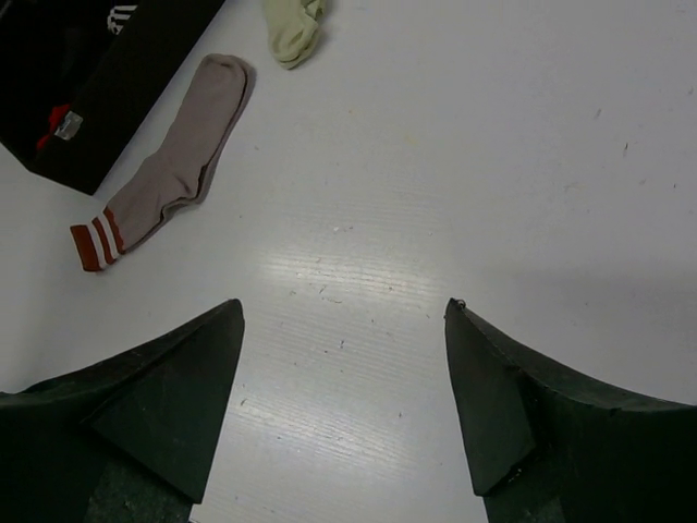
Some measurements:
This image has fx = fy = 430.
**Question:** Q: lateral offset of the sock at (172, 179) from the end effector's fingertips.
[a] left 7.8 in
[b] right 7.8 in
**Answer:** [a] left 7.8 in

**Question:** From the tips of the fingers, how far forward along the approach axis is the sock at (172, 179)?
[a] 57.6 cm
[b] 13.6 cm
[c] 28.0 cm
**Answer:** [c] 28.0 cm

